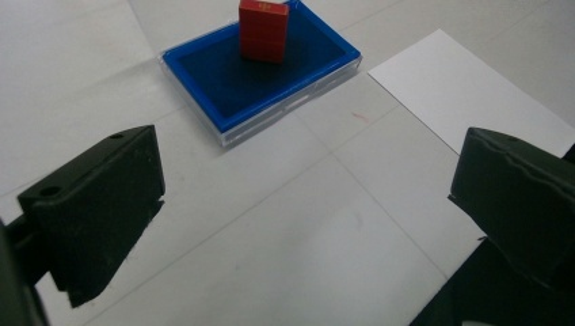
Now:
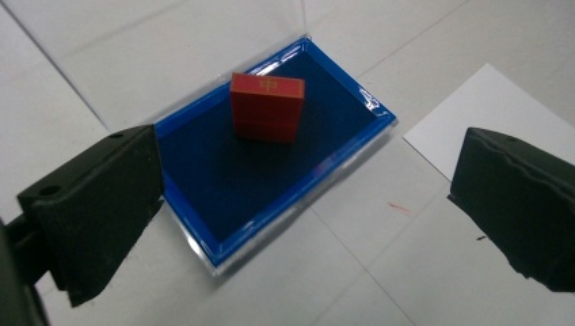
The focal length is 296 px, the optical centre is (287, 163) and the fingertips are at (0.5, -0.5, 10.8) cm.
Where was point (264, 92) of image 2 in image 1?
[261, 9]
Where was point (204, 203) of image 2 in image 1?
[215, 94]
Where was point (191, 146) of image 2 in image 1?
[208, 60]
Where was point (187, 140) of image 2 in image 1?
[205, 57]
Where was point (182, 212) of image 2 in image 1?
[199, 97]
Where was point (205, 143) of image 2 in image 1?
[218, 59]
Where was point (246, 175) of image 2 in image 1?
[246, 80]
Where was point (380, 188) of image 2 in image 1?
[347, 103]
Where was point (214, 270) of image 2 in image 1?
[221, 136]
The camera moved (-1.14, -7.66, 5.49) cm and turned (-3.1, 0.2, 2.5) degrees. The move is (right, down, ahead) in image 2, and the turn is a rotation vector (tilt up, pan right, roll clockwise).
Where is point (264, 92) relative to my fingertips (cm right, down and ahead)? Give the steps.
In image 1: (261, 9)
Lens distortion: small
Corrected for the turn = (261, 9) rotated by (3.1, -0.2, -2.5) degrees = (252, -11)
Shift in y = -11 - 92 = -103 px
Pixels from centre = -11 - 163 = -174 px
Depth = (focal length * move down - pixels from centre * move ahead) / shift = (296 * (-7.66) - (-174) * 5.49) / (-103) = (-2267.36 - (-955.26)) / (-103) = -1312.1 / (-103) = 12.7 cm
Right of the camera = (x - centre x) * depth / focal length = (264 - 287) * 12.7 / 296 = -1.0 cm
Down from the camera = (y - centre y) * depth / focal length = (92 - 163) * 12.7 / 296 = -3.0 cm
Offset = (right, down, depth) - fingertips = (-1.0, -3.0, 12.7) - (0.5, -0.5, 10.8) = (-1.5, -2.5, 1.9) cm
Would the fingertips close on that exact spot? no
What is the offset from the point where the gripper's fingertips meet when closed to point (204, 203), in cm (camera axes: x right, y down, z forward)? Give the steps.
In image 1: (215, 94)
Lens distortion: small
Corrected for the turn = (215, 94) rotated by (3.1, -0.2, -2.5) degrees = (210, 80)
Shift in y = 80 - 203 = -123 px
Pixels from centre = 80 - 163 = -83 px
Depth = (focal length * move down - pixels from centre * move ahead) / shift = (296 * (-7.66) - (-83) * 5.49) / (-123) = (-2267.36 - (-455.67)) / (-123) = -1811.69 / (-123) = 14.7 cm
Right of the camera = (x - centre x) * depth / focal length = (204 - 287) * 14.7 / 296 = -4.1 cm
Down from the camera = (y - centre y) * depth / focal length = (203 - 163) * 14.7 / 296 = 2.0 cm
Offset = (right, down, depth) - fingertips = (-4.1, 2.0, 14.7) - (0.5, -0.5, 10.8) = (-4.6, 2.5, 3.9) cm
Would the fingertips close on that exact spot? no
